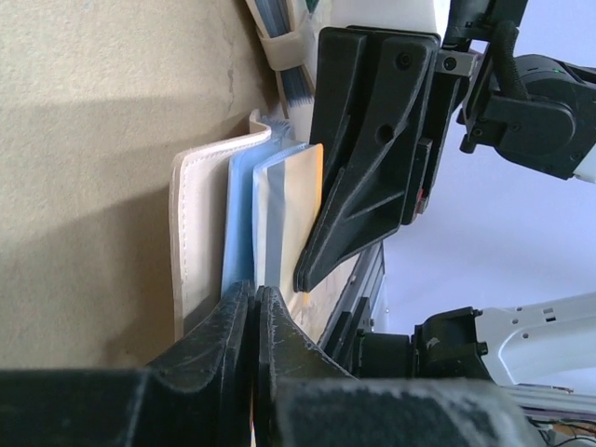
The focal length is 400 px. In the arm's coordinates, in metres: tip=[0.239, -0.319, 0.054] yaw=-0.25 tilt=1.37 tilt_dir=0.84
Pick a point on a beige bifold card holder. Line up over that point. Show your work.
Beige bifold card holder: at (195, 242)
Going straight down, the gripper lands at: (156, 293)
Offset right in the image ≈ -0.020 m (measured parallel to the ground, though from here the point appears right of the landing spot)
Offset up in the image ≈ 0.015 m
Image right, in the arm's axes = (cos(yaw), sin(yaw)) = (cos(-0.25), sin(-0.25)) = (0.969, -0.247)
Image up, in the arm's axes = (-sin(yaw), cos(yaw)) = (0.247, 0.969)
Move = offset right × image right + offset up × image up = -0.020 × (0.969, -0.247) + 0.015 × (0.247, 0.969) = (-0.016, 0.019) m
Target = tip + move = (0.239, -0.319) + (-0.016, 0.019) = (0.223, -0.300) m
Distance to move = √((-0.016)² + 0.019²) = 0.025 m
Lined up already (within 0.02 m)? 0.025 ≥ 0.02, so no
